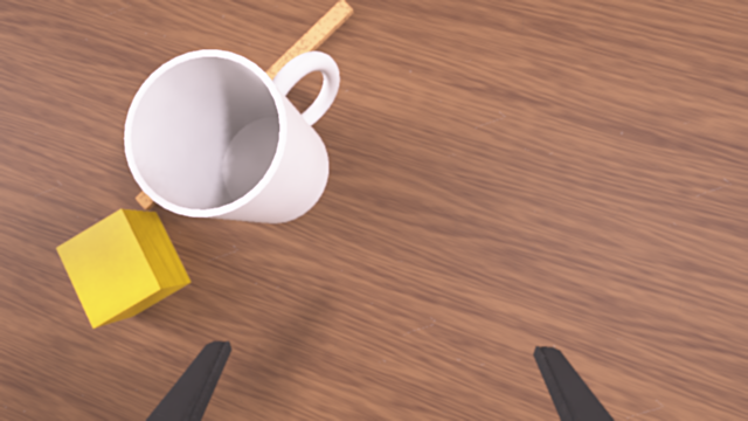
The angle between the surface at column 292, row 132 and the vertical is 0°.
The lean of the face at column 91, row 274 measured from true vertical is 90°.
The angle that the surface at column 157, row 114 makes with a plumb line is 0°.
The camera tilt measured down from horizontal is 84°.
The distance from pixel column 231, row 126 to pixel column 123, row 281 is 0.129 m.
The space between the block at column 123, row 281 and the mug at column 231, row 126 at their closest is 0.057 m.
